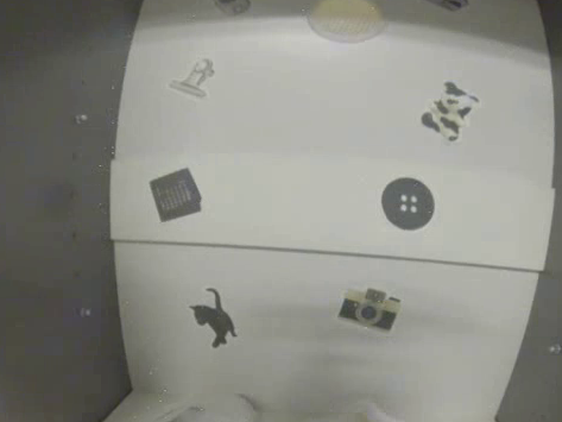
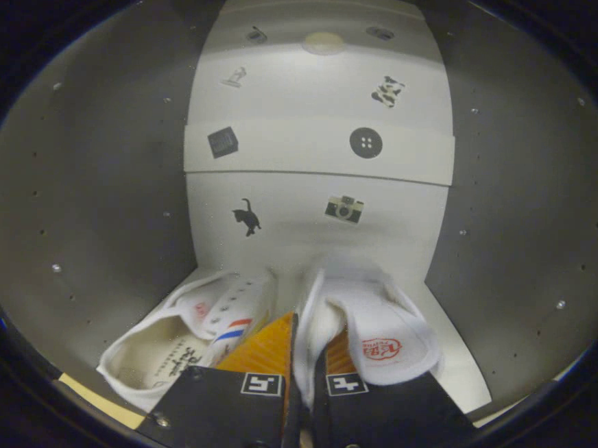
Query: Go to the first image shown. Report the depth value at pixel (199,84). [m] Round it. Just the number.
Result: 0.29
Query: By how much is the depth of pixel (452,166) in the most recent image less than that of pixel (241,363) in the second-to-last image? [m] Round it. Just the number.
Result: 0.06
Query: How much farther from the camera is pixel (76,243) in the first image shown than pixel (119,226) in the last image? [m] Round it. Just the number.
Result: 0.09
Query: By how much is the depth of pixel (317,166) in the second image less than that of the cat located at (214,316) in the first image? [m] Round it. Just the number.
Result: 0.04
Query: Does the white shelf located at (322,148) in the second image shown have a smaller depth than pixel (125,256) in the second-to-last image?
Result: yep
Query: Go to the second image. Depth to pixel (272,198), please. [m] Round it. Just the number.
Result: 0.26
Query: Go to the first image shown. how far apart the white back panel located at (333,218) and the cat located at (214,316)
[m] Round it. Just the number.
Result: 0.12
